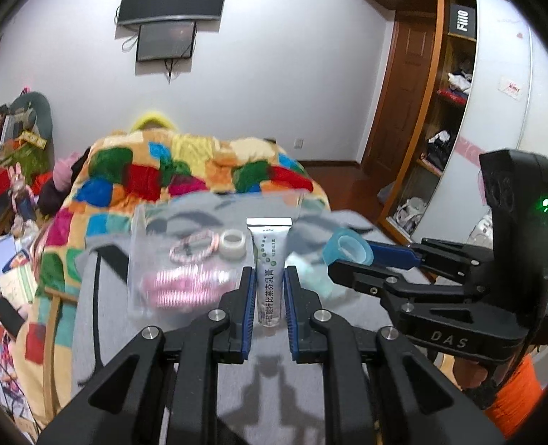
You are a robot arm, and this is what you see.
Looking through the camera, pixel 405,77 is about 1.51m away.
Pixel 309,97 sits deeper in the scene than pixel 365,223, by 1.31m.
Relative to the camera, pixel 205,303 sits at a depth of 0.14m.
